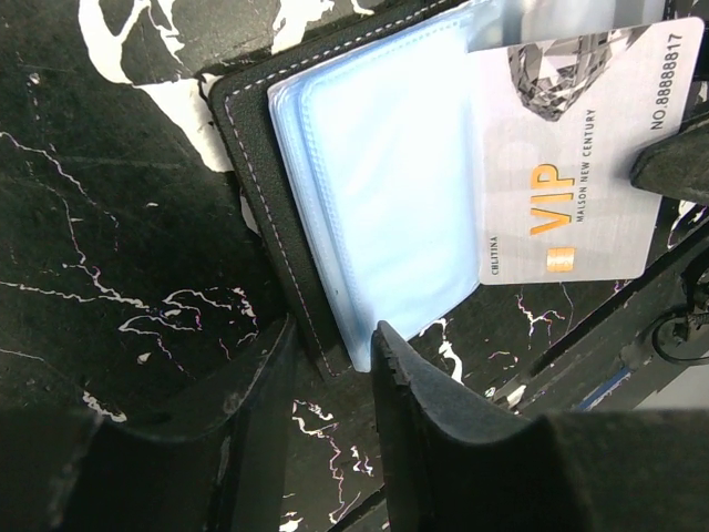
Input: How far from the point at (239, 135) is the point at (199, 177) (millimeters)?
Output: 15
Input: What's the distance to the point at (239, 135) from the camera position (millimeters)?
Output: 109
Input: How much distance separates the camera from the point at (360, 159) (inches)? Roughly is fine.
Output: 5
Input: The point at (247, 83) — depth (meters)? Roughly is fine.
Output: 0.11
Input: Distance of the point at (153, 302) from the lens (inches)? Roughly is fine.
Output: 5
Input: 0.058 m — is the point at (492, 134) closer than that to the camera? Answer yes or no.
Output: No.
